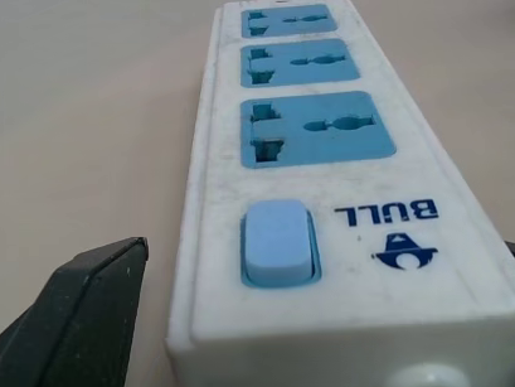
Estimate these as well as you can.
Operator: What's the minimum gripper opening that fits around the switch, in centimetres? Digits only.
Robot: 1.0
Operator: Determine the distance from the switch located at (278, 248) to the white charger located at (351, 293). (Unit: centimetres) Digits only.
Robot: 1.2
